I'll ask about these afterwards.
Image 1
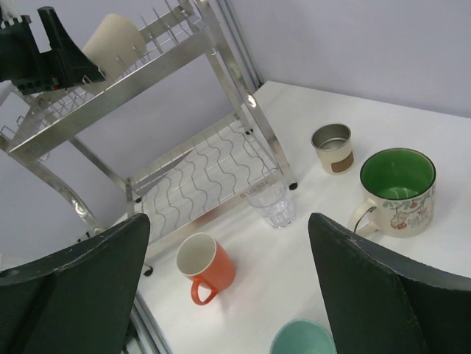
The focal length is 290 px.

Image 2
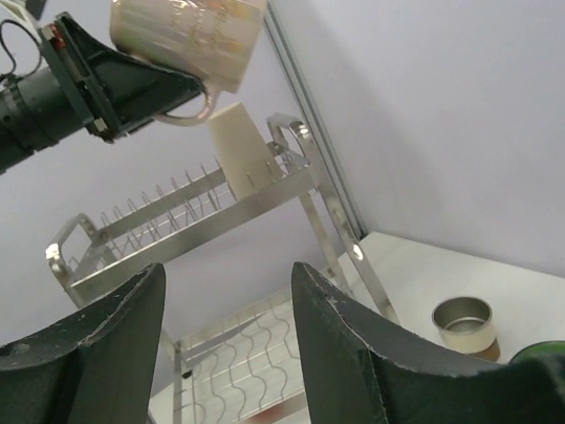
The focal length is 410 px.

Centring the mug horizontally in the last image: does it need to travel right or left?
Right
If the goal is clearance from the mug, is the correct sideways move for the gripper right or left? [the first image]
Left
